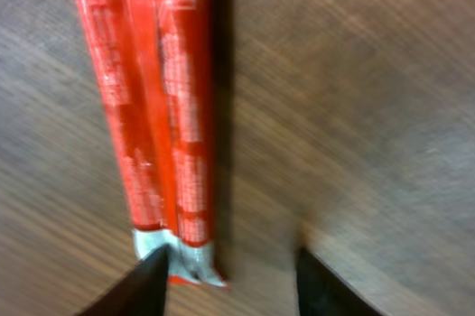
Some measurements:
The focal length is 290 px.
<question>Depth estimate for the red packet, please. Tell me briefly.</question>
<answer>Around 6.4 centimetres.</answer>
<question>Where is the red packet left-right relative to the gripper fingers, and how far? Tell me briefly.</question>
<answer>Around 1.9 centimetres left.</answer>
